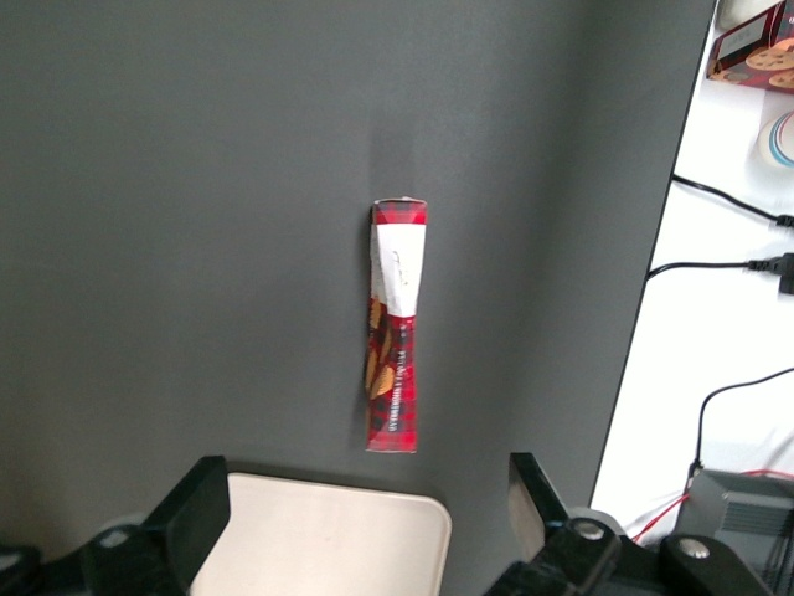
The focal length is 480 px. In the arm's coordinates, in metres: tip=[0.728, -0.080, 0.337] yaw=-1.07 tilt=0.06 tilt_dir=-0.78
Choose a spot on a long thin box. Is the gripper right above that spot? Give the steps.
Long thin box: pixel (393, 337)
Where the gripper would land: (369, 310)
Offset right in the image ~ 0.019 m
Offset up in the image ~ -0.008 m
Image right, in the arm's axes = (cos(yaw), sin(yaw)) = (cos(-1.07), sin(-1.07)) = (0.480, -0.877)
Image up, in the arm's axes = (-sin(yaw), cos(yaw)) = (0.877, 0.480)
Move = offset right * image right + offset up * image up = 0.019 * (0.480, -0.877) + (-0.008) * (0.877, 0.480) = (0.002, -0.021) m
Goal = tip + move = (0.728, -0.080) + (0.002, -0.021) = (0.730, -0.101) m
Distance to move = sqrt(0.002**2 + (-0.021)**2) = 0.021 m
Lined up (within 0.02 m)? 0.021 >= 0.02, so no
